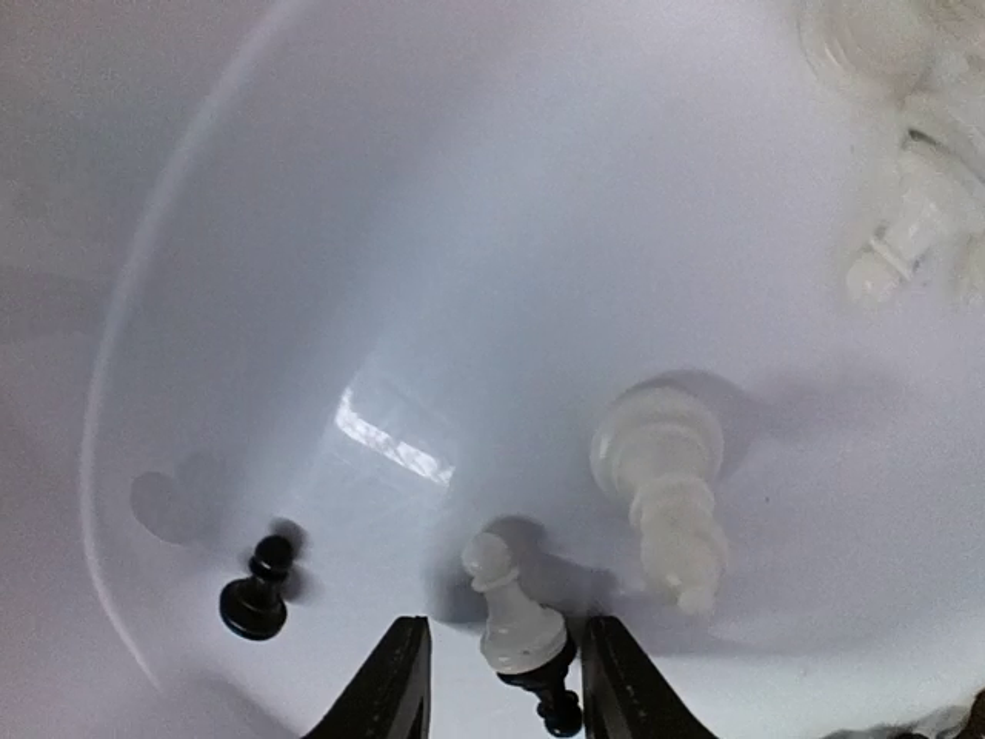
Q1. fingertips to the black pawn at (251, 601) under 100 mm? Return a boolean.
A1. True

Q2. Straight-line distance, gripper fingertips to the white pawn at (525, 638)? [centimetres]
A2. 1

